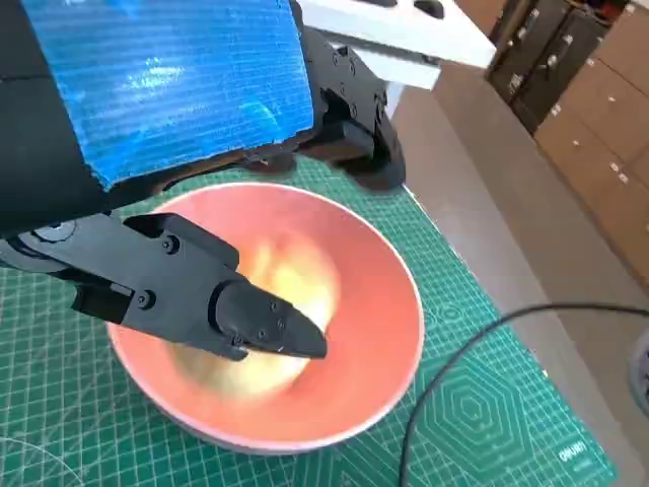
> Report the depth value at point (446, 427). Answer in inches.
12.5 in
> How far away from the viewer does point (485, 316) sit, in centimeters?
41.6 cm
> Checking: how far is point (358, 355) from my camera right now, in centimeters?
27.8 cm
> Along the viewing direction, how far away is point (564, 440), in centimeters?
33.7 cm
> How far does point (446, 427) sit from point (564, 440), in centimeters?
11.1 cm
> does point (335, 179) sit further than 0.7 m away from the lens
Nope
